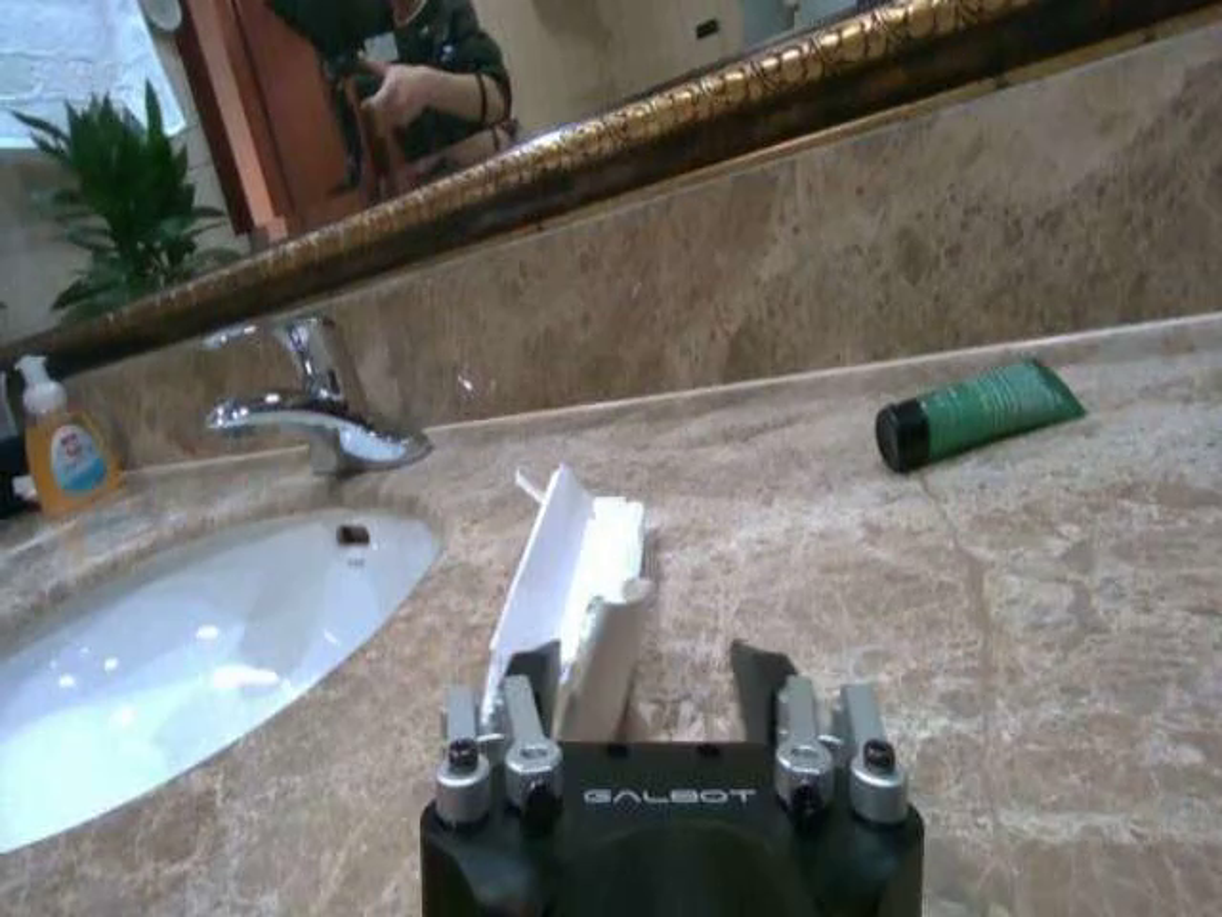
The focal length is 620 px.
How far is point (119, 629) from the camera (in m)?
0.496
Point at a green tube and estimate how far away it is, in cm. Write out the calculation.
Location: (978, 411)
Edges: (877, 443), (1066, 383)
Size in pixels = √((1066 - 877)² + (443 - 383)²) = 198 px
Actual size ≈ 9.8 cm
Distance from the camera = focal length × actual size / size in pixels = 620 × 9.8 / 198 = 30.7 cm
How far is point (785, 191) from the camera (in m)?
0.449
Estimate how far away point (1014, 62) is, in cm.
37.5
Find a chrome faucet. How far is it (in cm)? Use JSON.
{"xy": [317, 398], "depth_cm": 56.1}
